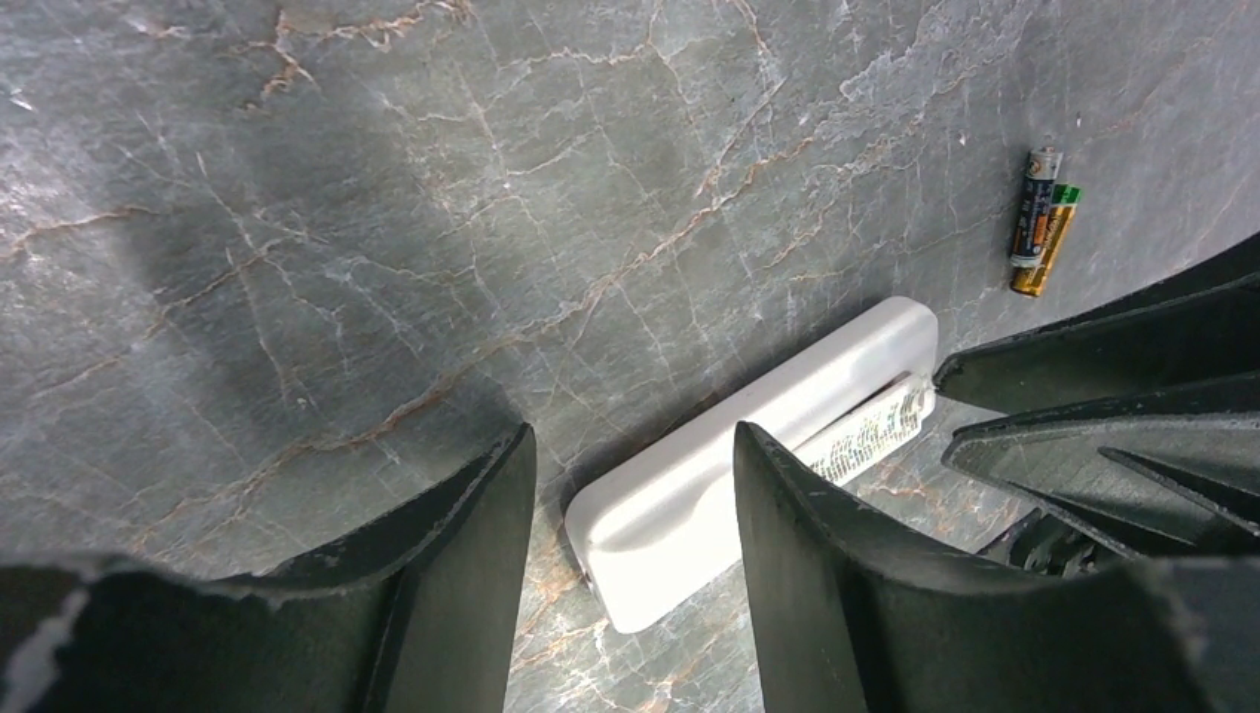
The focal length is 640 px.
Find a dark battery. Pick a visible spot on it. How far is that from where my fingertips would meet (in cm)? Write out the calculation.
Where the fingertips would meet: at (631, 439), depth ≈ 14.9 cm
Dark battery: at (1043, 159), depth ≈ 22.1 cm
Ahead = object depth - fingertip depth = 22.1 - 14.9 = 7.2 cm
Right of the fingertips ≈ 14.2 cm
Down from the fingertips ≈ -8.8 cm
Total distance = √(ahead² + right² + down²) = √(7.2² + 14.2² + (-8.8)²) = 18.2 cm
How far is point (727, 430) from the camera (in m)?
0.167
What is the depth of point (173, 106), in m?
0.095
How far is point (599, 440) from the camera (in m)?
0.165
